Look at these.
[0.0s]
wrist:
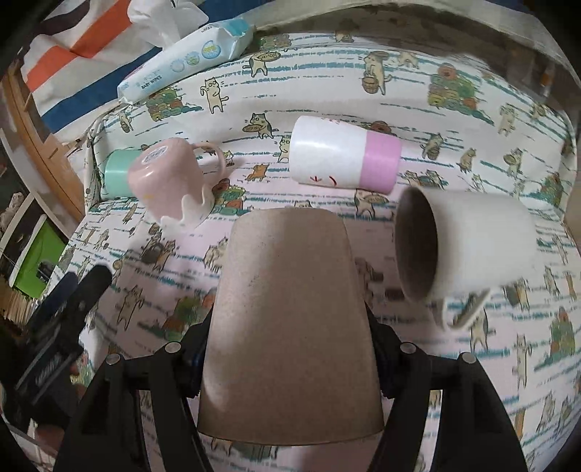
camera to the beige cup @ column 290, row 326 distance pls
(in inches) roughly 2.8 inches
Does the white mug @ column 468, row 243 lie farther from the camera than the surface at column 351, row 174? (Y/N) N
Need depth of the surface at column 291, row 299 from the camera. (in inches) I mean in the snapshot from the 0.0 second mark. roughly 3.0 inches
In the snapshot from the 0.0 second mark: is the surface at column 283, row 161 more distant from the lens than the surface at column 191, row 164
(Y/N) Y
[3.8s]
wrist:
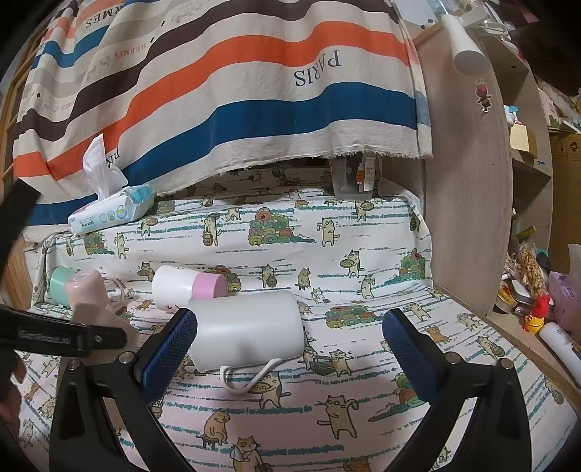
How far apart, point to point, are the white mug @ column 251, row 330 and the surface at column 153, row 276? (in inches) roughly 11.8 inches
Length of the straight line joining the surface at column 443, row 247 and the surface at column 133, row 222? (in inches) roughly 23.2 inches
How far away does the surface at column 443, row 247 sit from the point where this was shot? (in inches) roughly 13.4 inches
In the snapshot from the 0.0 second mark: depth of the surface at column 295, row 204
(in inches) roughly 9.5 inches
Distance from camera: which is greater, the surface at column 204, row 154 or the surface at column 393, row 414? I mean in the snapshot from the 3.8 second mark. the surface at column 204, row 154
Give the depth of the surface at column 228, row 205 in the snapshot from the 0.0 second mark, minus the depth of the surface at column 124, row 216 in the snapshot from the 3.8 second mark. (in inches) -3.2 inches
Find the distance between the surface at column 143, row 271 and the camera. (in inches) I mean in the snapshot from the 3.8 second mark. roughly 14.3 inches
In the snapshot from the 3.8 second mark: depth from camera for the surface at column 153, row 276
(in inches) roughly 14.9 inches
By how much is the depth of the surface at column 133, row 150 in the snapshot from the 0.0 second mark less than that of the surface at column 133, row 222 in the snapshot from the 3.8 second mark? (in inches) 2.2 inches
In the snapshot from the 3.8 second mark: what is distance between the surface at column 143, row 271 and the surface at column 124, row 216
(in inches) roughly 4.5 inches
